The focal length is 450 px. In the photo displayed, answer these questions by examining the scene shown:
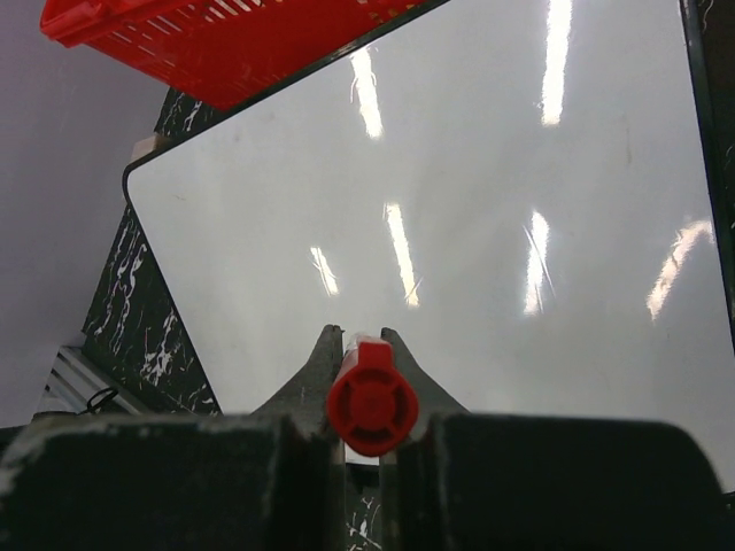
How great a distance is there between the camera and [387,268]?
0.291 meters

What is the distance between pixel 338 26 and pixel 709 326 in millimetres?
297

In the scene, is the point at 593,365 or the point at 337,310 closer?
the point at 593,365

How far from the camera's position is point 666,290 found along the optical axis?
0.223 metres

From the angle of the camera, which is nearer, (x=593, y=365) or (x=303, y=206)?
(x=593, y=365)

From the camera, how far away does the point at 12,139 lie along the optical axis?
0.647 meters

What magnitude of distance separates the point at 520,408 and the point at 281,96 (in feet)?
0.817

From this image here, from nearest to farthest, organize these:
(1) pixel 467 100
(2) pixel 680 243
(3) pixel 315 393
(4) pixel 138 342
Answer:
(3) pixel 315 393 → (2) pixel 680 243 → (1) pixel 467 100 → (4) pixel 138 342

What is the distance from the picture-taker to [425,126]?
0.250m

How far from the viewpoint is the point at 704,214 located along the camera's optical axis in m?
0.202

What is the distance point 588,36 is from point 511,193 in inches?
3.08

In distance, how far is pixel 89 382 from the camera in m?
0.697

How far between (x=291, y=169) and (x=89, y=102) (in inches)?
23.97

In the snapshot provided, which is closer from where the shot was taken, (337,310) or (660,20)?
(660,20)

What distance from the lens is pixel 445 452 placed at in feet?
0.121

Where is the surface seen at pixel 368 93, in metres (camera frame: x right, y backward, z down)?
(-0.002, -0.257, -0.107)

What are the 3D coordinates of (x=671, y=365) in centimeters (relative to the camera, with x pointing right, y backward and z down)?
(16.0, -23.8, 4.6)

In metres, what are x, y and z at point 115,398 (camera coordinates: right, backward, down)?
(-0.371, -0.643, 0.171)

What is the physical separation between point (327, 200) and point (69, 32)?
0.319 metres

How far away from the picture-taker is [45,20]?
42.3cm

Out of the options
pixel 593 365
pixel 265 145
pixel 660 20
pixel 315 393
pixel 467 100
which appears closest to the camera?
pixel 315 393

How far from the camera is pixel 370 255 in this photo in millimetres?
294

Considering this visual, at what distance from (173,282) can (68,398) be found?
0.478m
